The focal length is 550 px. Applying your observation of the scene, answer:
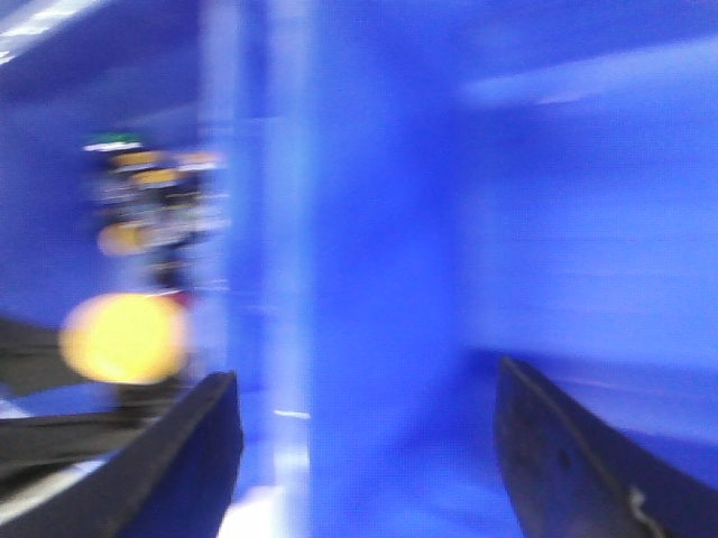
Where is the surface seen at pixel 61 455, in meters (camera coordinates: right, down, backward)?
(-0.123, 0.081, -0.225)

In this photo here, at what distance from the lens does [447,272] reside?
12.47 inches

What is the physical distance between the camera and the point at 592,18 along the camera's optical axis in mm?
323

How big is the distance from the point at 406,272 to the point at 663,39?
18.9 cm

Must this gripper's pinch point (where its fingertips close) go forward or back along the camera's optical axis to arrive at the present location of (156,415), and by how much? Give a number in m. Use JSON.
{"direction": "forward", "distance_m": 0.134}

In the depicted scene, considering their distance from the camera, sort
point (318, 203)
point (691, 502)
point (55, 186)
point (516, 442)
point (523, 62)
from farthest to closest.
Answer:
point (55, 186), point (523, 62), point (318, 203), point (516, 442), point (691, 502)

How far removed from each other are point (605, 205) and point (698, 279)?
0.062 metres

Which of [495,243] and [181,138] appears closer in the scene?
[495,243]

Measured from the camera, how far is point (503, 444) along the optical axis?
111 mm

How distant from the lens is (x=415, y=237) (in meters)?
0.299

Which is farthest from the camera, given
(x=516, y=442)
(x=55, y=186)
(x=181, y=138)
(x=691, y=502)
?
(x=55, y=186)

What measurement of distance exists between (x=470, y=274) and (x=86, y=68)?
363 millimetres

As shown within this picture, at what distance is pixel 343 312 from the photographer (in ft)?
0.773

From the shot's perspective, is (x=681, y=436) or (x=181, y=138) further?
(x=181, y=138)

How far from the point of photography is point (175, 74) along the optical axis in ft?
1.559

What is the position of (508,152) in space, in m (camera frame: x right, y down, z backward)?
(0.095, -0.068, -0.359)

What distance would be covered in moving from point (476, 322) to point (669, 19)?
19.8 cm

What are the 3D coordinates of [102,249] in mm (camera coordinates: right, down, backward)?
(-272, -8, -577)

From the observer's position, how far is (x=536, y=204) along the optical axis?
33.9 cm

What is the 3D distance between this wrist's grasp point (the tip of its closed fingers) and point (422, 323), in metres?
0.183

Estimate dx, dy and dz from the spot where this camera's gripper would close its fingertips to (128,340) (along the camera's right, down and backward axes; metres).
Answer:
(-0.095, 0.001, -0.105)

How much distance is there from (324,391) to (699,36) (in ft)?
0.877

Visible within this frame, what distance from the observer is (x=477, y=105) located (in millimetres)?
357

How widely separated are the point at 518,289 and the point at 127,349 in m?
0.221

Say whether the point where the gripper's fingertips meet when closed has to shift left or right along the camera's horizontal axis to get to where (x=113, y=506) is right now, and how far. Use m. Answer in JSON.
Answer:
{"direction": "left", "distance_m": 0.032}

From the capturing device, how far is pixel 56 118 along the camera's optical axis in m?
0.541

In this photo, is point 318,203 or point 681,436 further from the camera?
point 681,436
